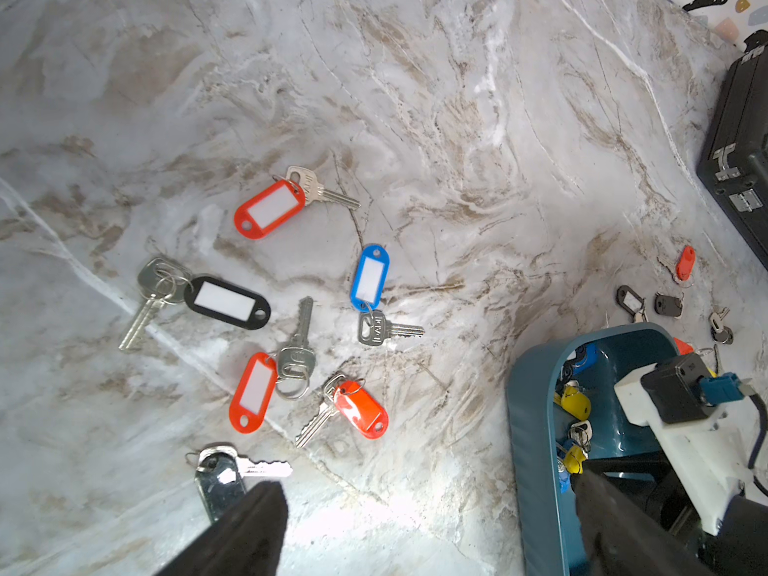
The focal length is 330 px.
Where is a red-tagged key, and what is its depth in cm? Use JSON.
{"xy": [277, 204], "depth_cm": 22.2}
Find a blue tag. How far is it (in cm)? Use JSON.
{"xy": [373, 264], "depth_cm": 24.8}
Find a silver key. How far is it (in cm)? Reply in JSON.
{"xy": [376, 329], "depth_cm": 24.9}
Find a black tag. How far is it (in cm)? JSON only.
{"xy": [218, 305], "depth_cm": 20.5}
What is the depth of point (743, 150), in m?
0.395
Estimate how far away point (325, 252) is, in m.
0.237
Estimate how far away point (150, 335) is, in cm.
19.4
